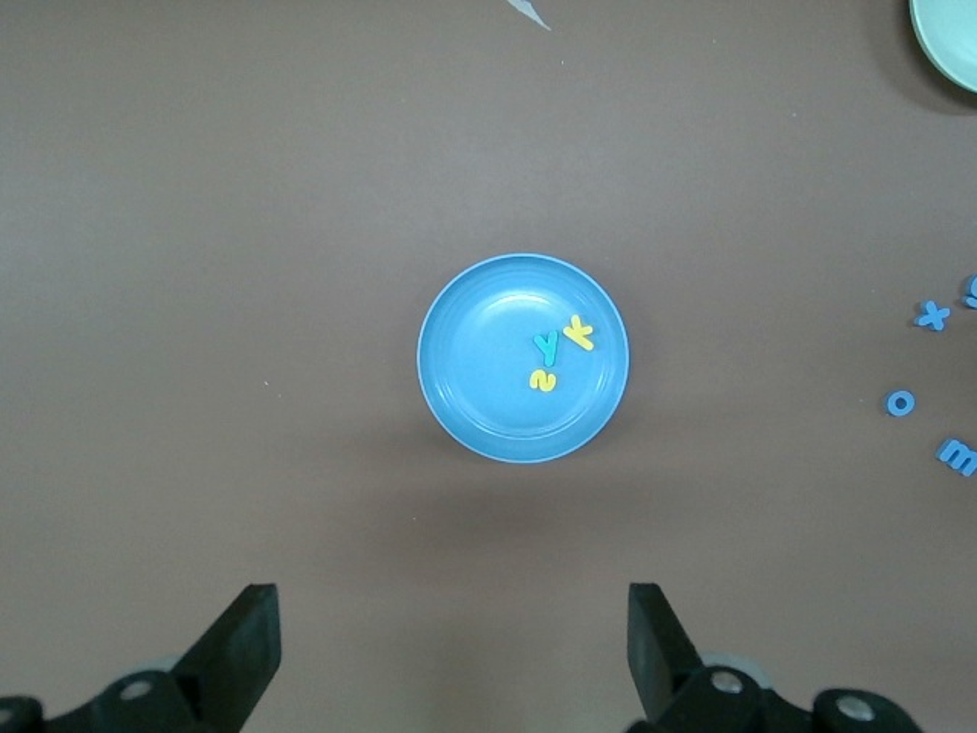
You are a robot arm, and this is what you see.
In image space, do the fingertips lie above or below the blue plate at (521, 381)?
Below.
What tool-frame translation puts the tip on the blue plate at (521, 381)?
1.4 inches to the right, 0.7 inches up and 16.2 inches forward.
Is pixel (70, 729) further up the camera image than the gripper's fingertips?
No.
